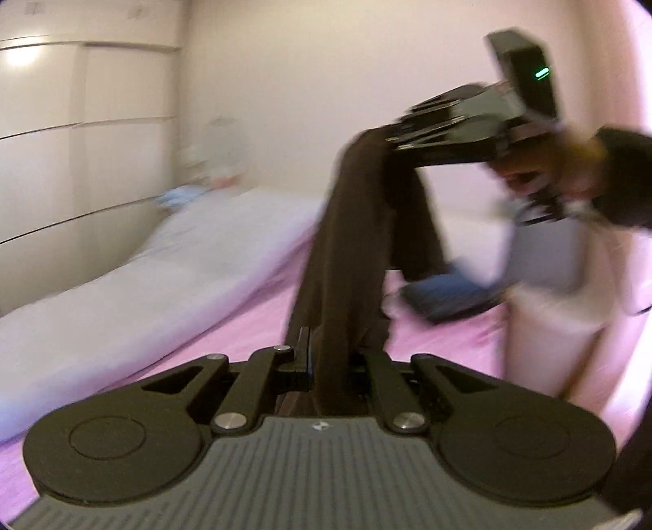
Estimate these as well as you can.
### How do the spot at pixel 155,30 and the spot at pixel 480,402 compare, which is closer to the camera?
spot at pixel 480,402

### How far into the scene is the spot at pixel 445,36, counting from the camera? (in millimetres) Just the number.
987

### Let me know the depth of the spot at pixel 295,84. (in millimetres) Just the number.
1360

### The spot at pixel 406,340 is how far from the spot at pixel 295,84? (in millimetres) Just the number.
1316

### Which is the far one, the spot at pixel 483,203 or the spot at pixel 111,337?
spot at pixel 483,203

### How far away does the spot at pixel 406,340 sit from the point where this was shot? (in millimetres) Just the number.
828

### Determine the distance from the spot at pixel 445,36 to the spot at pixel 155,30. (in millimetres) Just the number.
1773

### What's the 3D distance the spot at pixel 480,402 to the spot at pixel 111,337? (in millimetres) Just the number.
903

